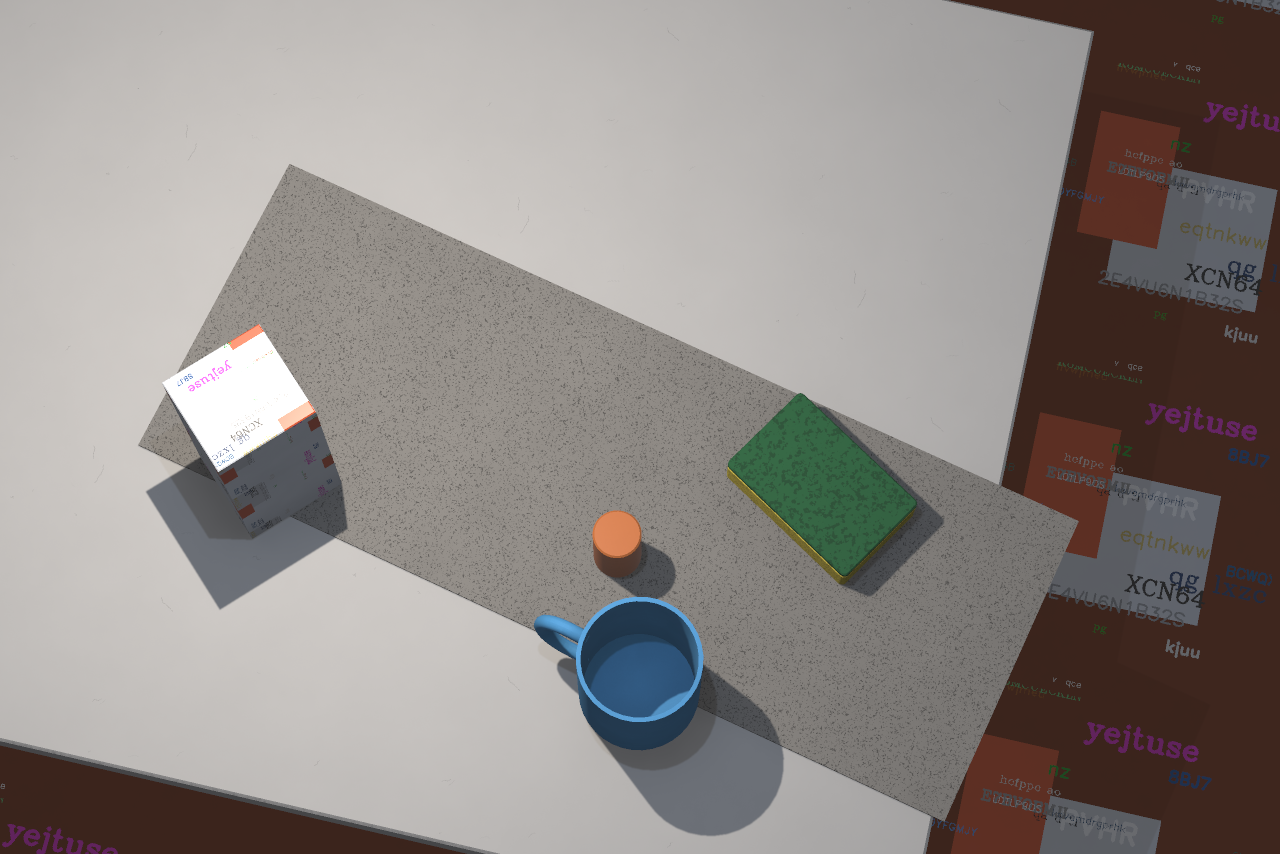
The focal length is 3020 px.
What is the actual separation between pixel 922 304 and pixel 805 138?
15.0 centimetres

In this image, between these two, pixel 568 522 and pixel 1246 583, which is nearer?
pixel 568 522

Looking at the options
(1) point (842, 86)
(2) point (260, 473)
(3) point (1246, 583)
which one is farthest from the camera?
(3) point (1246, 583)

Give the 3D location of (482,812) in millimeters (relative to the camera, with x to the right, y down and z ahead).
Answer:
(-107, 261, 2049)

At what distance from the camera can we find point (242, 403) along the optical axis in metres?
1.93

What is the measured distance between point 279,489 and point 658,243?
0.33 m

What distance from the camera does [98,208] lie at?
2164 millimetres

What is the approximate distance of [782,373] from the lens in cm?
213.3

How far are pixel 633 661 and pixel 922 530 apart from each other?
222 mm

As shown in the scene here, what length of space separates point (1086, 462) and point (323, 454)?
1095mm

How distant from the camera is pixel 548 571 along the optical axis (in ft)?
6.86

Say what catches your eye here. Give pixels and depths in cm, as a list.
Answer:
- sponge (821, 488): 207.5 cm
- mug (633, 669): 206.9 cm

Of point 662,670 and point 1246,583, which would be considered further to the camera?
point 1246,583

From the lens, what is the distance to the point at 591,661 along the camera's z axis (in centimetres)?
207.1

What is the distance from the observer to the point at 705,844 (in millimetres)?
2043

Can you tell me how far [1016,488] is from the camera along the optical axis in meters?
2.90

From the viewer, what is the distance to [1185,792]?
2.82 m

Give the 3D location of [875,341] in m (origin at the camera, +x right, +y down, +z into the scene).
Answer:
(0.167, -0.061, 2.140)
